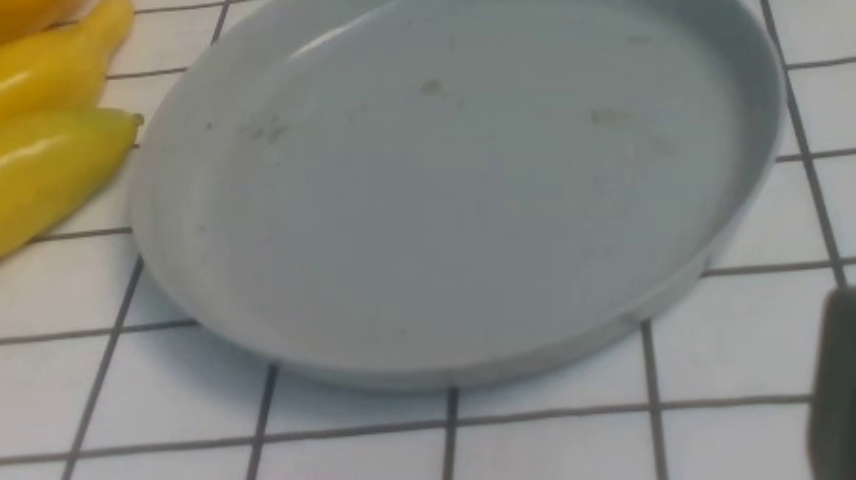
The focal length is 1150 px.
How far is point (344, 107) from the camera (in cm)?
38.5
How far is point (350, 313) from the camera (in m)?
0.317
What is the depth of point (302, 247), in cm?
33.9
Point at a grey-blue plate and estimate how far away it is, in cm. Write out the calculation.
Pixel: (456, 158)
Opposite edges: (135, 237), (784, 86)
Apparent size = sqrt((784 - 135)**2 + (237 - 86)**2) = 666 px
Real size ~ 19.1 cm
Distance from the camera = focal length * real size / apparent size = 1150 * 19.1 / 666 = 33.0 cm
